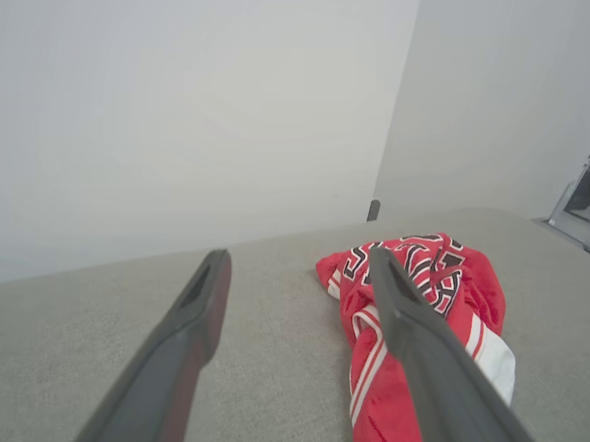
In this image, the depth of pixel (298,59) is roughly 54.2 centimetres.
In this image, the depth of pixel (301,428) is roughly 26.5 centimetres.
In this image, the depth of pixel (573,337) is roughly 37.3 centimetres.
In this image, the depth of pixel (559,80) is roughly 86.3 centimetres.
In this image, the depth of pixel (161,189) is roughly 56.8 centimetres.
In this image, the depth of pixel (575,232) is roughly 125.3 centimetres.
